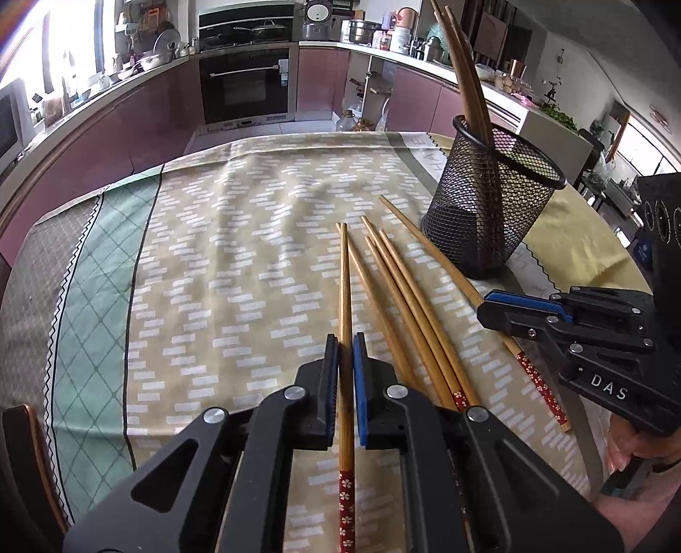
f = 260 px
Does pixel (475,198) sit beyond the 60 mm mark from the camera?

yes

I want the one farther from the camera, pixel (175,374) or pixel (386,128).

pixel (386,128)

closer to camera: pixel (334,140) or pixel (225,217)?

pixel (225,217)

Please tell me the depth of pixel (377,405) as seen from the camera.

75 mm

